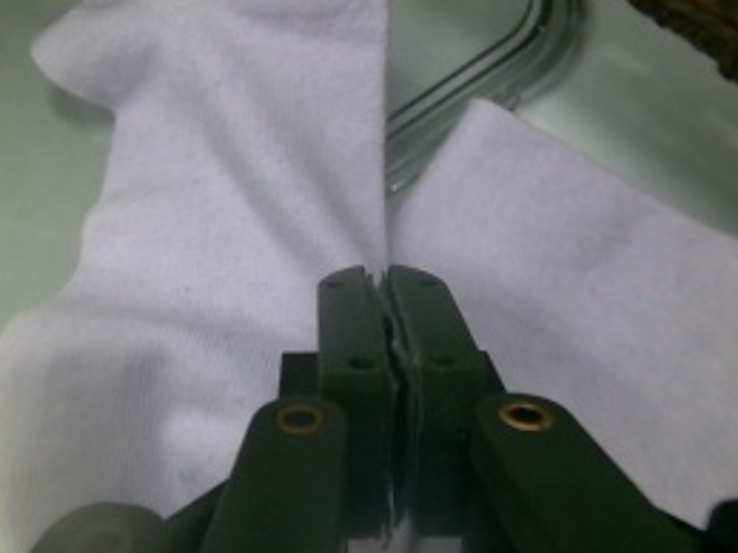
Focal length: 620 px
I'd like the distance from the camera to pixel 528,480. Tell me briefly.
Around 59 mm.
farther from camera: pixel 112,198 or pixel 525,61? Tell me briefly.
Looks like pixel 525,61.
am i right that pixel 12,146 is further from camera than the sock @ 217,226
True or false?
true
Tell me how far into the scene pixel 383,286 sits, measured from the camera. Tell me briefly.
Pixel 383,286 sits about 98 mm away.
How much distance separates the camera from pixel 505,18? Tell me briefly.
It's roughly 156 mm from the lens.
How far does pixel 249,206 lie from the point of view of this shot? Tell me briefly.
Roughly 114 mm from the viewpoint.
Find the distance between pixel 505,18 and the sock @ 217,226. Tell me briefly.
Around 93 mm, point to point.
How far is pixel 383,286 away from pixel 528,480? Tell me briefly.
It comes to 45 mm.
